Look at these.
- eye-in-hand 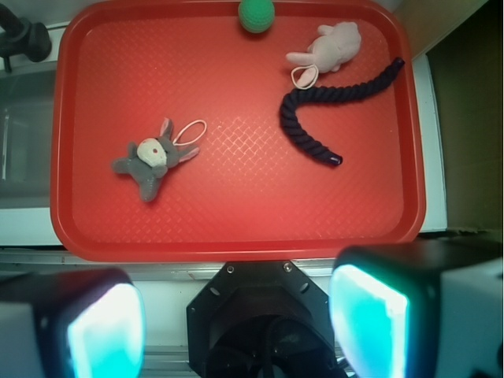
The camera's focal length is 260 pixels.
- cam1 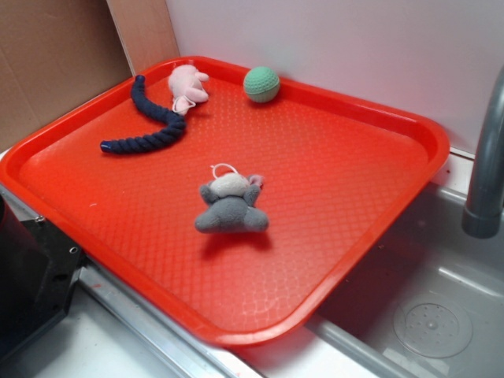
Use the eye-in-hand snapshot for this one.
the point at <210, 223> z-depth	0.285 meters
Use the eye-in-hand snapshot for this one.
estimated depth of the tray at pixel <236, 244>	0.281 meters
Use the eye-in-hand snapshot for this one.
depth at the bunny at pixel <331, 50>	0.264 meters
